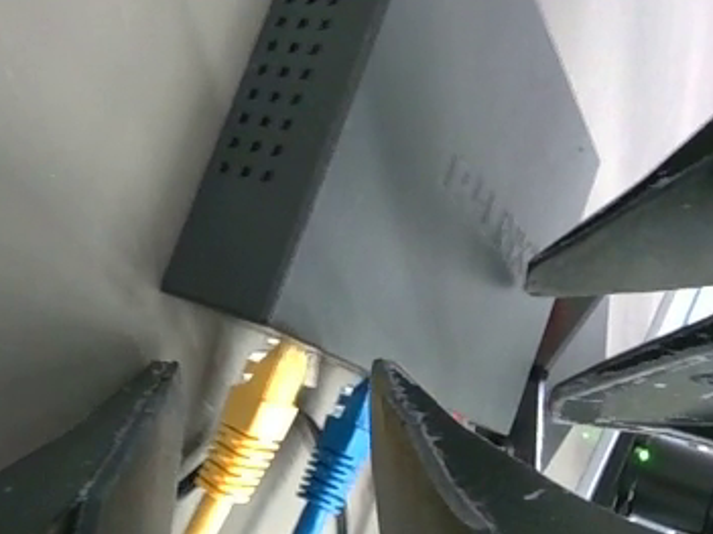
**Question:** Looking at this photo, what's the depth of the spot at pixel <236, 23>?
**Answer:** 15 centimetres

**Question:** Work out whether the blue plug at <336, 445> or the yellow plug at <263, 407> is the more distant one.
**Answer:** the blue plug

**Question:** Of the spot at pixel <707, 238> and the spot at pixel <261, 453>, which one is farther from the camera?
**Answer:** the spot at pixel <707, 238>

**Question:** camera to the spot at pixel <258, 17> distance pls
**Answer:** 15 centimetres

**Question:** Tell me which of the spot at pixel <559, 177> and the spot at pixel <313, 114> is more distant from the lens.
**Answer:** the spot at pixel <559, 177>

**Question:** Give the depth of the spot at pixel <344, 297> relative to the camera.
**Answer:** 15 centimetres

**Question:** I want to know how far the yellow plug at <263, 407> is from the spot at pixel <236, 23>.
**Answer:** 7 centimetres

